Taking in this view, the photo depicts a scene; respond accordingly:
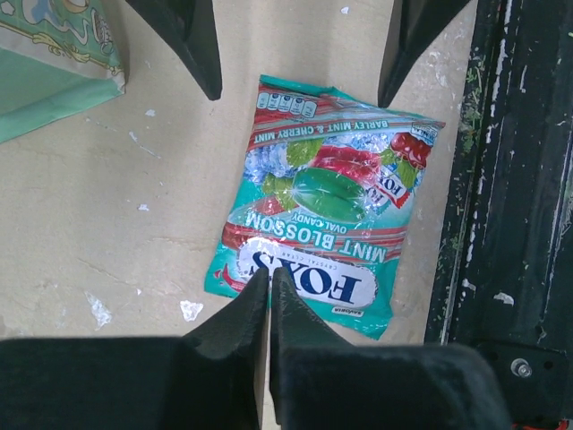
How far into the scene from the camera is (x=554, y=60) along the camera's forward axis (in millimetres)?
255

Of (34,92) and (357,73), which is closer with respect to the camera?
(34,92)

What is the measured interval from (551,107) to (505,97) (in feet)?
0.115

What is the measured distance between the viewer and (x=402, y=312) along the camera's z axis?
0.867 ft

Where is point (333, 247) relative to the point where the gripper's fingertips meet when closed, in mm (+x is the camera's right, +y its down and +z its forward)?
(37, -5, 85)

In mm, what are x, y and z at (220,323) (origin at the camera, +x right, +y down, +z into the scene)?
(-18, 27, 88)

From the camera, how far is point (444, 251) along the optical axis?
0.918 feet

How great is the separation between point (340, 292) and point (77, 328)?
20.4 centimetres

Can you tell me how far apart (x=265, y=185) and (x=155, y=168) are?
0.300ft

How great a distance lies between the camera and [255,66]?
0.261m

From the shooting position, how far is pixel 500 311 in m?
0.260

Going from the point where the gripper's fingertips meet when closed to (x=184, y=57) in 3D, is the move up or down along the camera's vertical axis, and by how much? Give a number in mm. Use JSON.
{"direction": "up", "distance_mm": 95}

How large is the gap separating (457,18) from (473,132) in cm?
8.6

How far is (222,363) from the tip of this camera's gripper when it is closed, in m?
0.091

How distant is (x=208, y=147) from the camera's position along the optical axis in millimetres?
263

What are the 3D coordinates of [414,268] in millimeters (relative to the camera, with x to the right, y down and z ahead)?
(93, 38, 264)

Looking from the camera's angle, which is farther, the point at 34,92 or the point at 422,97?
the point at 422,97

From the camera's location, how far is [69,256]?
0.870 feet

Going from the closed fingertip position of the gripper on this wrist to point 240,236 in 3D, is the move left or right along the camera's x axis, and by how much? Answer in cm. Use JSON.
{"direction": "left", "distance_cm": 2.7}

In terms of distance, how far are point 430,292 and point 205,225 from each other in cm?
17.8

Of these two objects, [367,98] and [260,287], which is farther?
[367,98]

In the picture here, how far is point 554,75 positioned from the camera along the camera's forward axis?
0.255 meters

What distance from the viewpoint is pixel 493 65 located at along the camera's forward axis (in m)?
0.261

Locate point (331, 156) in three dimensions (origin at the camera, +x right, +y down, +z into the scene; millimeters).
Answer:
(27, -41, 230)

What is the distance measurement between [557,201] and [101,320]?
1.170 feet

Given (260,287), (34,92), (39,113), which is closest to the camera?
(260,287)

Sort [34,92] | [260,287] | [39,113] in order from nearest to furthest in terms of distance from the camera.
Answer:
[260,287] → [34,92] → [39,113]
